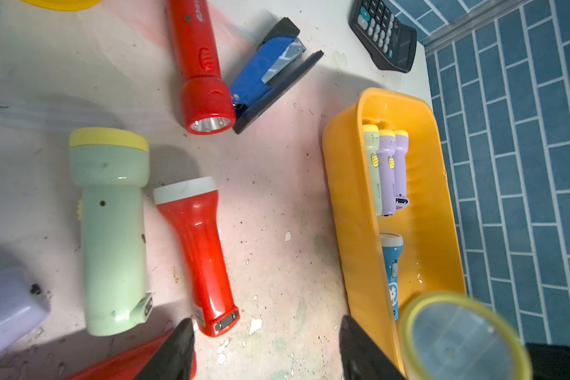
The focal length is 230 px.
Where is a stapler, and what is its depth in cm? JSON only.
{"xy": [259, 86], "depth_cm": 23.7}
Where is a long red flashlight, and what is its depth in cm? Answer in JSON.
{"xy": [186, 201], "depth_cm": 16.6}
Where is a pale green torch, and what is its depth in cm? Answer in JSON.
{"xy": [109, 153], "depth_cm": 14.1}
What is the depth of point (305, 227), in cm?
29.0
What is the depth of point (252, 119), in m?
0.219
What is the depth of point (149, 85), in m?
0.201
